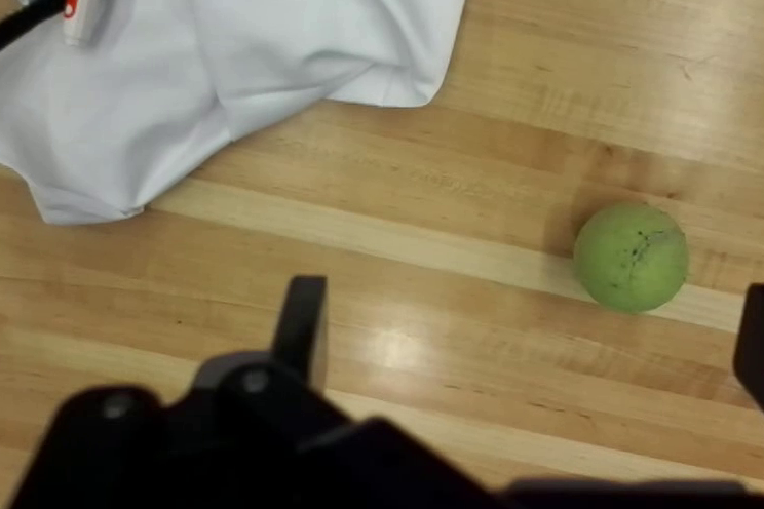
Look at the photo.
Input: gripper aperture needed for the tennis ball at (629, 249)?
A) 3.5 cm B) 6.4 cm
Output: B)
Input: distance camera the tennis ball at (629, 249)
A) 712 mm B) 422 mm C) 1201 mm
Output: B)
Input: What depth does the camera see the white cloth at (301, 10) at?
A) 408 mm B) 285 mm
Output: A)
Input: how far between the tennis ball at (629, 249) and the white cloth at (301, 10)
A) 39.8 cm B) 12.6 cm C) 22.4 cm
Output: C)
